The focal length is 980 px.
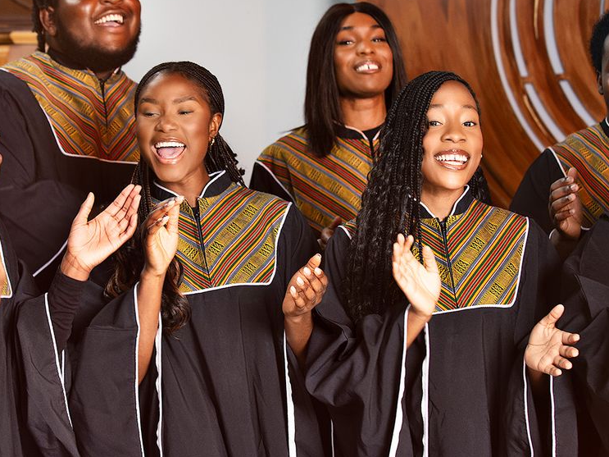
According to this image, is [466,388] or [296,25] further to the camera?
[296,25]

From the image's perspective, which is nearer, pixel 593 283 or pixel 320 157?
pixel 593 283

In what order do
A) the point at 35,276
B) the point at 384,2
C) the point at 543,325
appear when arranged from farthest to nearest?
the point at 384,2 > the point at 35,276 > the point at 543,325

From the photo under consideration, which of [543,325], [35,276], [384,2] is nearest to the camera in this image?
[543,325]

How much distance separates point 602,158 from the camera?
3.26 m

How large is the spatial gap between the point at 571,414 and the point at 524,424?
132 millimetres

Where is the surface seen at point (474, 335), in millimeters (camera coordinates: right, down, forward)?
(441, 276, 2570)

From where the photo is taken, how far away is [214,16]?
4.87 metres

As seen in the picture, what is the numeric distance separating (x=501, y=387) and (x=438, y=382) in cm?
17

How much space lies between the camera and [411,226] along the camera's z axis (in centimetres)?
266

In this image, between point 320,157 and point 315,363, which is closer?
point 315,363

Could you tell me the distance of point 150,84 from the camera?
2.78 meters

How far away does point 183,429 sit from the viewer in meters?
2.60

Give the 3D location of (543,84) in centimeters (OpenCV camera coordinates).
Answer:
(109, -66, 451)

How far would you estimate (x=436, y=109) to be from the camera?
262cm

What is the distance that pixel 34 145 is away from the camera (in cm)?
326

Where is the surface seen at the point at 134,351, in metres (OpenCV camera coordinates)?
(-0.44, 0.32, 2.55)

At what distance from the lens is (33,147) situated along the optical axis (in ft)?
10.7

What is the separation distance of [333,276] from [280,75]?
243cm

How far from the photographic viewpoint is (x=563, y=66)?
4.50 meters

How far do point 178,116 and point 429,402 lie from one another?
3.38 feet

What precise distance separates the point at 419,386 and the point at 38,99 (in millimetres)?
1638

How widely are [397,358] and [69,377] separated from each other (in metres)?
0.87
